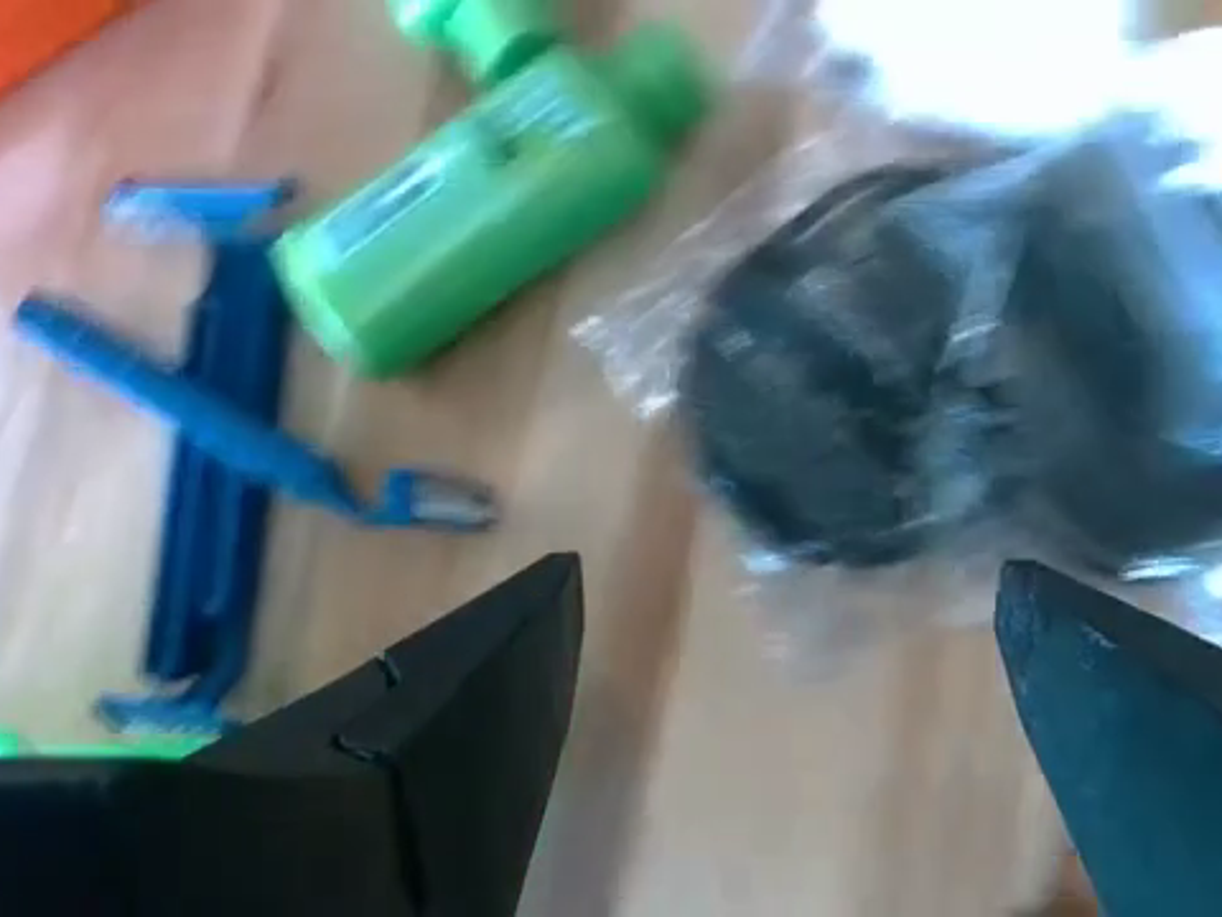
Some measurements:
open gripper how much for the green Pert bottle near (538,169)? Use mm. No need to be exact. Leave out the unit.
37
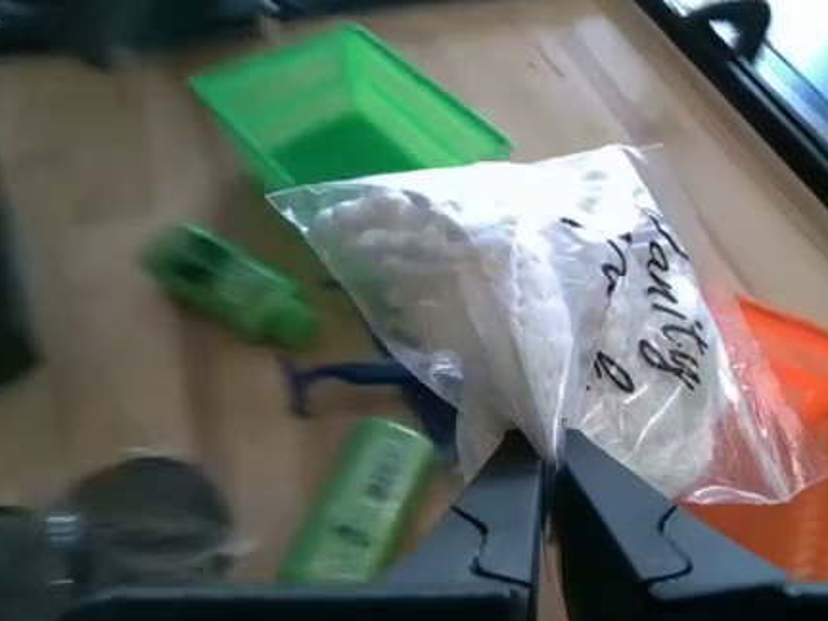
open gripper how much for the green bottle near (204,269)? Use mm. No need to be exact. Leave out the unit.
36
